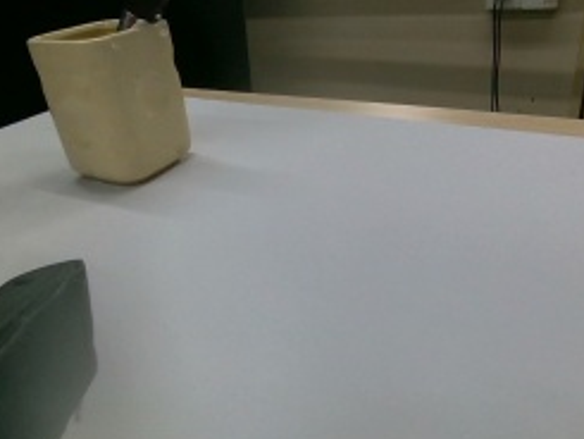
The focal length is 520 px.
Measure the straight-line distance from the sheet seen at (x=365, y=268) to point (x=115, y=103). About 21.8cm.
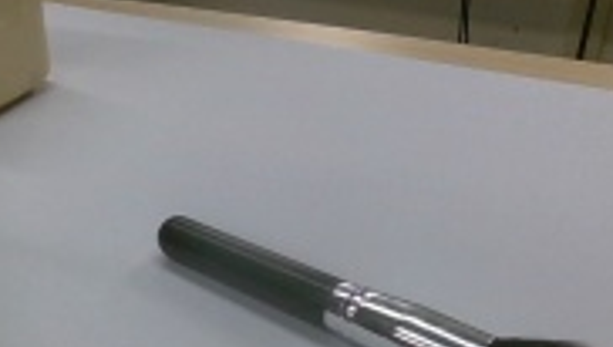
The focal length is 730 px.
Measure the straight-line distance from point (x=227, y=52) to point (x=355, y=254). About 23.9cm.
